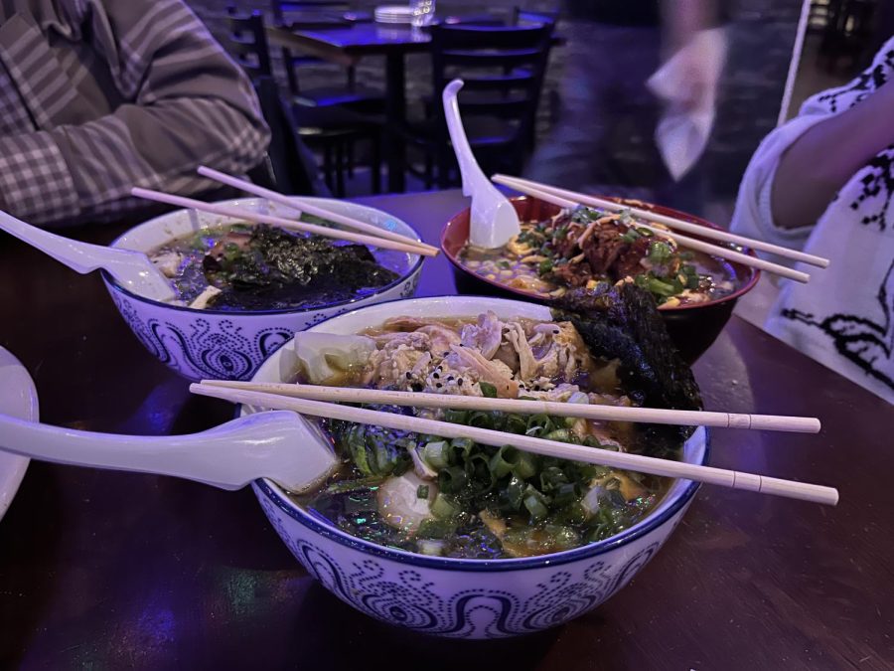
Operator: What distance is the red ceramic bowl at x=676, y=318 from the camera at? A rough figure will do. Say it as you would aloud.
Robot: Forty-five centimetres
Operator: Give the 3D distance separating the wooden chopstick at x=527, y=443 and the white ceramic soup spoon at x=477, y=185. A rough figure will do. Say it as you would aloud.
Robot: Thirty-three centimetres
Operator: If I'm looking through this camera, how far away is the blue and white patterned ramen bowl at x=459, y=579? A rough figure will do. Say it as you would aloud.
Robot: Twenty-eight centimetres
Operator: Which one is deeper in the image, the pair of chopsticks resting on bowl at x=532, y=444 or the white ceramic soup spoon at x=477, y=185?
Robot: The white ceramic soup spoon
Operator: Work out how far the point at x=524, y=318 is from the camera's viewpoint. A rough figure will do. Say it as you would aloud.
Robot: Forty-three centimetres
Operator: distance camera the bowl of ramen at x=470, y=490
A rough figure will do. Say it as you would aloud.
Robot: Thirty-four centimetres
